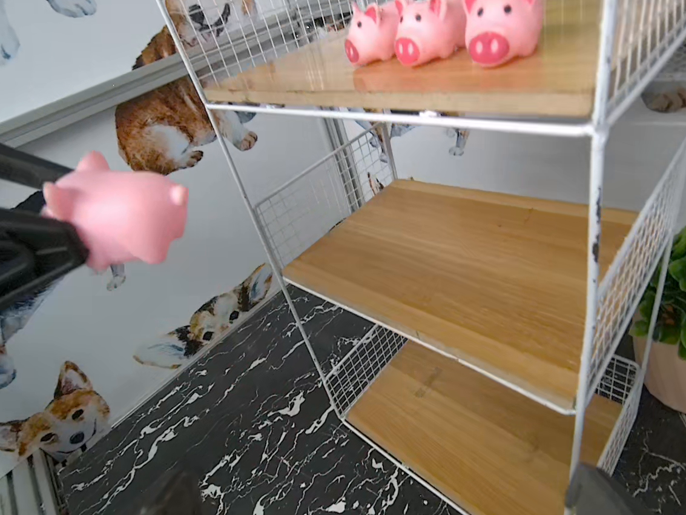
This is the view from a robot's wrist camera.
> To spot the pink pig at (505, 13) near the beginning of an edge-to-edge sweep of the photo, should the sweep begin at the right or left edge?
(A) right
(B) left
A
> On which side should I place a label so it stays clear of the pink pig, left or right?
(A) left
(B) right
A
